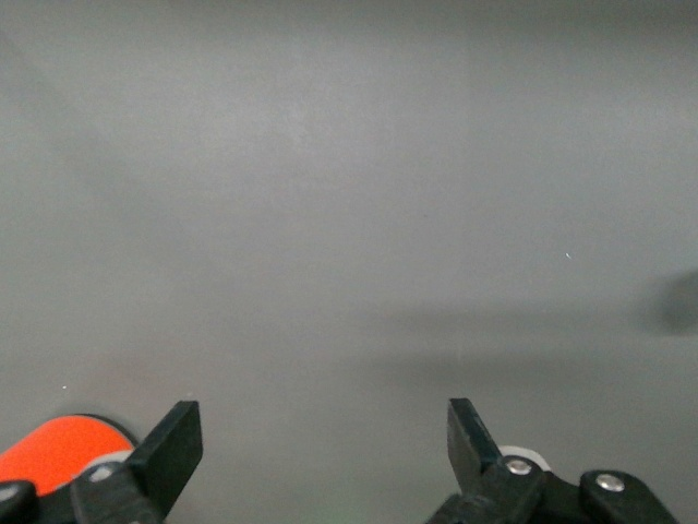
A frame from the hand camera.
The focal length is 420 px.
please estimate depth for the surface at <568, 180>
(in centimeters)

52.9 centimeters, roughly.

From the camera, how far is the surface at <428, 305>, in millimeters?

I'd say 563 millimeters.

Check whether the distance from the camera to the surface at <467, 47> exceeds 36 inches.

no

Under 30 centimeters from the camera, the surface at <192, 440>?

yes

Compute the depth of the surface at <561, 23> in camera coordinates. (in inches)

The camera is 19.7 inches from the surface at <561, 23>.

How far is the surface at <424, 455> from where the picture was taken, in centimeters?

About 59.7 centimeters.

